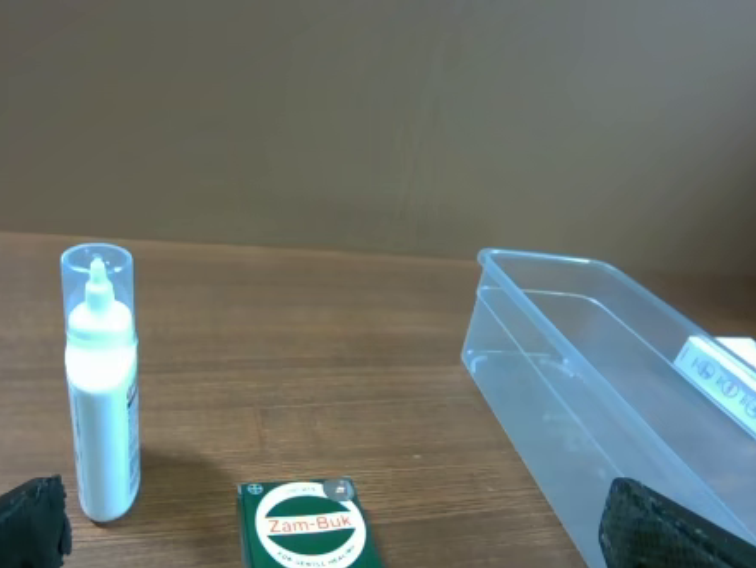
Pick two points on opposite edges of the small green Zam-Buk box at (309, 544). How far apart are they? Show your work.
Actual size ≈ 6.3 cm
Endpoints: (244, 552), (371, 537)
Apparent size = √((371 − 244)² + (552 − 537)²) = 128 px
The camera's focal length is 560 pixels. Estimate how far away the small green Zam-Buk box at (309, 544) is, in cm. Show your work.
Depth = focal length × actual size / apparent size = 560 × 6.3 / 128 = 27.6 cm
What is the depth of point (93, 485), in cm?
27.1
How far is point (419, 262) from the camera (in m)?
0.663
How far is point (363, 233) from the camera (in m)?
0.644
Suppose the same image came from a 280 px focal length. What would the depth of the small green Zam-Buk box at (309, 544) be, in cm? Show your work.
Depth = focal length × actual size / apparent size = 280 × 6.3 / 128 = 13.8 cm
